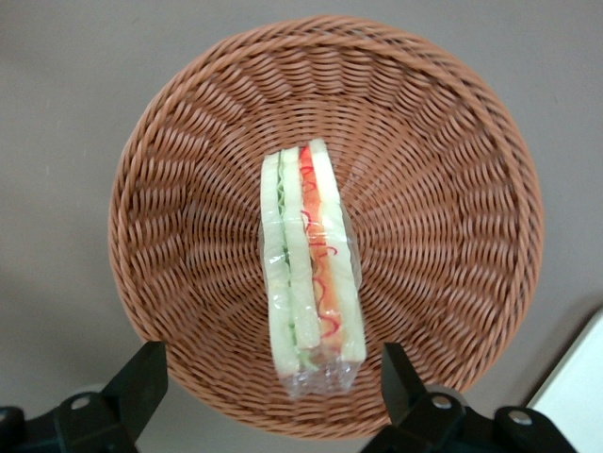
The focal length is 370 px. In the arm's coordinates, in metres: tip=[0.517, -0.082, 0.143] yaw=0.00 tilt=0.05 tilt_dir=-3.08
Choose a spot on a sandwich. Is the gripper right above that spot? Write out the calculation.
Sandwich: pixel (311, 274)
Spot straight below the gripper: (283, 323)
Gap right in the picture ≈ 0.015 m
Gap up in the picture ≈ 0.024 m
Picture right, in the arm's axes = (cos(yaw), sin(yaw)) = (cos(0.00), sin(0.00)) = (1.000, 0.000)
Picture up, in the arm's axes = (-sin(yaw), cos(yaw)) = (0.000, 1.000)
Move = gap right × picture right + gap up × picture up = 0.015 × (1.000, 0.000) + 0.024 × (0.000, 1.000) = (0.015, 0.024) m
Target = tip + move = (0.517, -0.082) + (0.015, 0.024) = (0.532, -0.058) m
Distance to move = √(0.015² + 0.024²) = 0.028 m
Lined up (within 0.02 m)? 0.028 ≥ 0.02, so no
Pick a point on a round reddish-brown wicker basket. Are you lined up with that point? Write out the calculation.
Round reddish-brown wicker basket: pixel (443, 189)
Spot straight below the gripper: (283, 323)
Gap right in the picture ≈ 0.113 m
Gap up in the picture ≈ 0.063 m
Picture right, in the arm's axes = (cos(yaw), sin(yaw)) = (cos(0.00), sin(0.00)) = (1.000, 0.000)
Picture up, in the arm's axes = (-sin(yaw), cos(yaw)) = (0.000, 1.000)
Move = gap right × picture right + gap up × picture up = 0.113 × (1.000, 0.000) + 0.063 × (0.000, 1.000) = (0.113, 0.063) m
Target = tip + move = (0.517, -0.082) + (0.113, 0.063) = (0.630, -0.019) m
Distance to move = √(0.113² + 0.063²) = 0.129 m
Lined up (within 0.02 m)? 0.129 ≥ 0.02, so no
